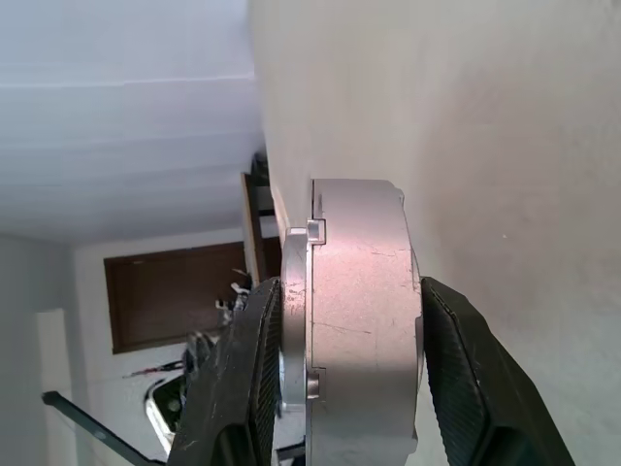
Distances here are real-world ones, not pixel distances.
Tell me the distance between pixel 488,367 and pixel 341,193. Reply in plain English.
A string stretched from pixel 488,367 to pixel 341,193 would measure 5.4 centimeters.
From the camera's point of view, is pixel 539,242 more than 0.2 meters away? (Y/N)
N
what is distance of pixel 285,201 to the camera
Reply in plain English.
Pixel 285,201 is at a depth of 61.9 centimeters.
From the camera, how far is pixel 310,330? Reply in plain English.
Measured from the camera, pixel 310,330 is 8.1 centimeters away.
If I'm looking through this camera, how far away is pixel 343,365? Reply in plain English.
The depth of pixel 343,365 is 8.1 centimeters.
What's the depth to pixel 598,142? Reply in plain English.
Relative to the camera, pixel 598,142 sits at a depth of 9.3 centimeters.
